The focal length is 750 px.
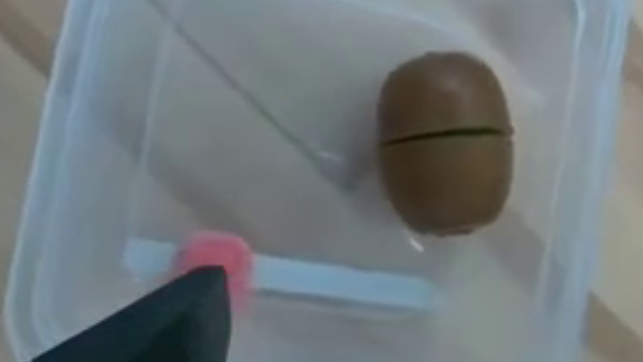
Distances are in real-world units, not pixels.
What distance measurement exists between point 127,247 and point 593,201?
18.8cm

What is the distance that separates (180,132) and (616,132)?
181 millimetres

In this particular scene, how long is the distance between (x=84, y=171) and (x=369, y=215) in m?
0.105

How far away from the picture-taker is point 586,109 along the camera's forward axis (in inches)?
12.20

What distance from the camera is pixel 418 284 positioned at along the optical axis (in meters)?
0.297

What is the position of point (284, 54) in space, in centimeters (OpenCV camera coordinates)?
(-1.3, -4.8, 28.9)

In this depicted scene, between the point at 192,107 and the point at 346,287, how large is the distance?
8.9cm

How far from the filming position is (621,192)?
31.2 cm

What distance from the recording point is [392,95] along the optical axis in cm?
25.9

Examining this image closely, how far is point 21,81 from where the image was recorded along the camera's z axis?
10.73 inches

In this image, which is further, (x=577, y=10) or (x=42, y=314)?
(x=577, y=10)

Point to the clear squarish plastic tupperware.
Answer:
(339, 125)

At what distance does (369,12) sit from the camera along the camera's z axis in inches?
11.60

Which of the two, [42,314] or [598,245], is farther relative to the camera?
[598,245]

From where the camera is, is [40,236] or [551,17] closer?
[40,236]

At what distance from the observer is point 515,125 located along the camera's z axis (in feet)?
1.000

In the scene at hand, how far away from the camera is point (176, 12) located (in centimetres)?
28.2

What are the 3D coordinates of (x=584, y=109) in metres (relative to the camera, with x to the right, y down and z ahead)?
(0.113, -0.031, 0.310)
